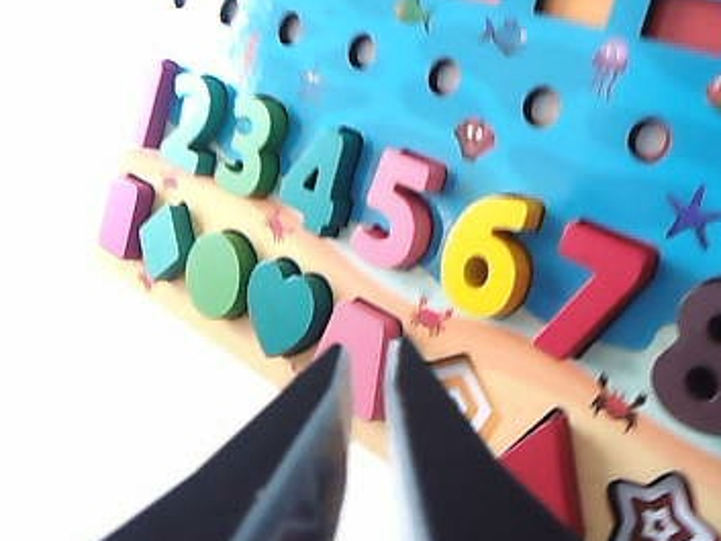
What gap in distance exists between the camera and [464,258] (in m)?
0.29

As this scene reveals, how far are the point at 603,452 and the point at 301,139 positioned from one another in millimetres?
160

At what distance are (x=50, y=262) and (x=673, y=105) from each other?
12.06 inches

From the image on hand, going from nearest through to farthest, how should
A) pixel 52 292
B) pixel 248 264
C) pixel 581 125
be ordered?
pixel 581 125 < pixel 248 264 < pixel 52 292

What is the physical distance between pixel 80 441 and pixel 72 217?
0.11m

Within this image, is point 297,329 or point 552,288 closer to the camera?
point 552,288

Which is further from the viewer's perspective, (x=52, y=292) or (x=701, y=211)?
(x=52, y=292)

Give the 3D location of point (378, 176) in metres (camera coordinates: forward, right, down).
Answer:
(0.313, 0.006, -0.032)

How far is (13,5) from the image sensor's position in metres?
0.53

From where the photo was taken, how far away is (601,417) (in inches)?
10.59

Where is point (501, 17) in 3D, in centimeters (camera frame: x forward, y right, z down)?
(28.9, 4.5, -8.1)

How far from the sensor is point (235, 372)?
0.37 m

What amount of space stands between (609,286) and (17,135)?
34.7cm

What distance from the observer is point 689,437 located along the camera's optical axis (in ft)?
0.82

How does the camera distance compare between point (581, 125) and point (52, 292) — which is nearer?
point (581, 125)

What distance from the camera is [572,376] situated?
27.5 cm

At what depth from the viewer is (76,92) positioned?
47.2cm

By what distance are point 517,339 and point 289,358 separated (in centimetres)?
10.2

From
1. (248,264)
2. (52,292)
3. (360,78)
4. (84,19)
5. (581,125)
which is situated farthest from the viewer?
(84,19)

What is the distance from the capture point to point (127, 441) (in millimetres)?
394

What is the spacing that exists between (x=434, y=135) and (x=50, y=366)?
0.22m

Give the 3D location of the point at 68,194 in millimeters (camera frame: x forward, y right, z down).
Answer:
(453, -139, -37)

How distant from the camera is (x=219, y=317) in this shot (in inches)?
14.48
